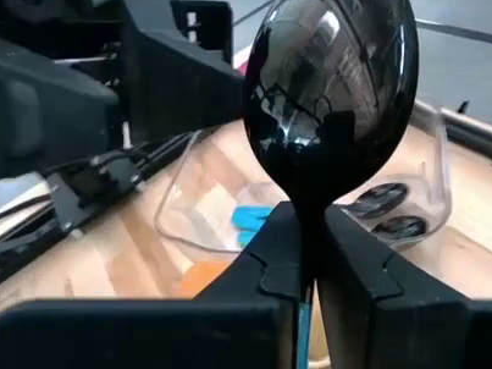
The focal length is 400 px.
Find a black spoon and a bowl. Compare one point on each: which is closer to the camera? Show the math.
Black spoon: at (337, 64), depth ~ 8.6 cm
Bowl: at (214, 200), depth ~ 51.7 cm
Comparison: 8.6 < 51.7
Closer to the camera: black spoon
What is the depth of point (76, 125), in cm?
8.0
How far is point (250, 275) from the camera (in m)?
0.07
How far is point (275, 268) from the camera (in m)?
0.07
